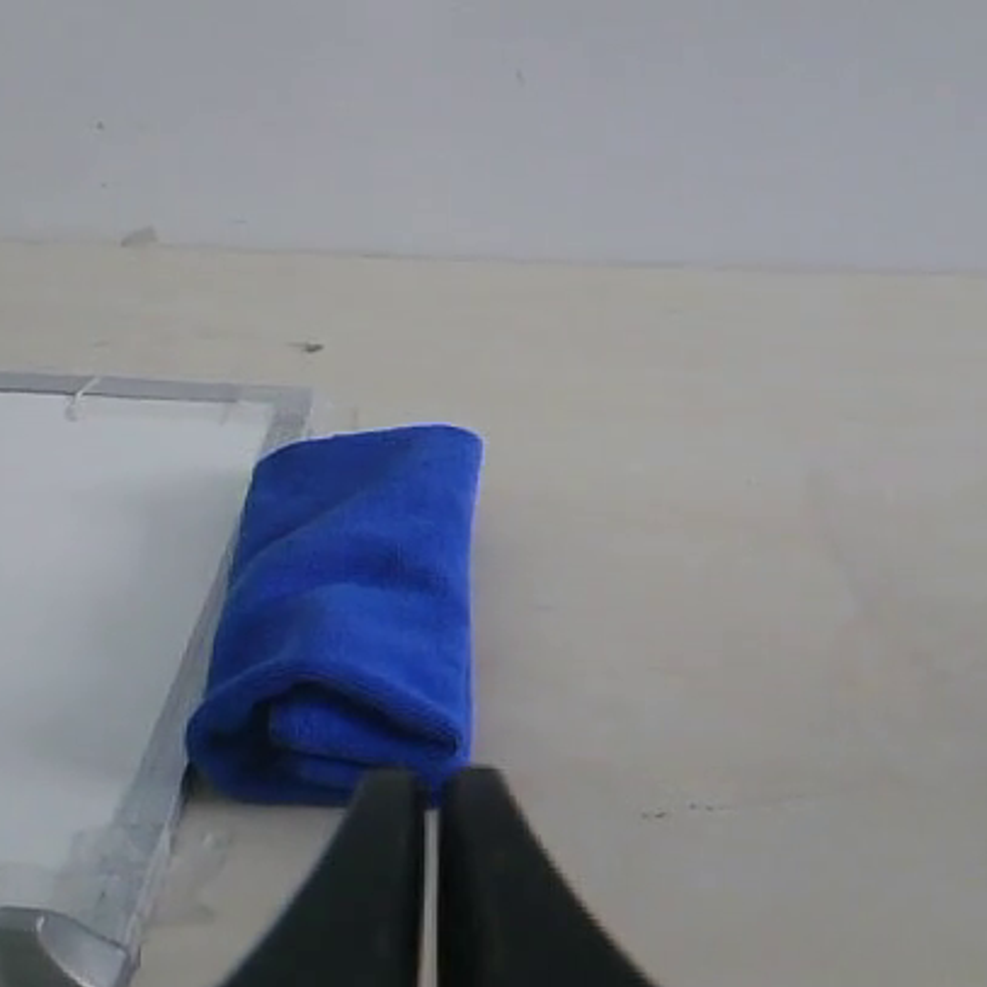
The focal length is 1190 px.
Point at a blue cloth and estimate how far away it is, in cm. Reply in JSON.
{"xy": [340, 668], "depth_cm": 33.3}
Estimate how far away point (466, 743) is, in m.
0.34
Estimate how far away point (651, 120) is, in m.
0.61
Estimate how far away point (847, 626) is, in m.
0.42
